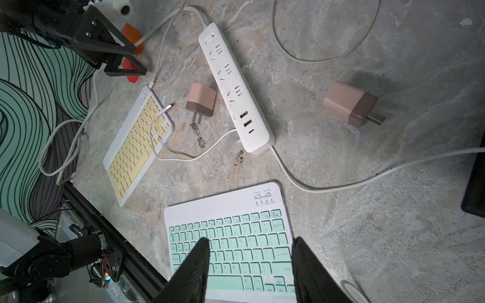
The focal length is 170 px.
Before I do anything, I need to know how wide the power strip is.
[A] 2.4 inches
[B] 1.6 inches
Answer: B
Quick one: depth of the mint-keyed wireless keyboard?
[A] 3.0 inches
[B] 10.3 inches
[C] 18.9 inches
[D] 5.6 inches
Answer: B
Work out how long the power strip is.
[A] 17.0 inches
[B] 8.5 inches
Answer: B
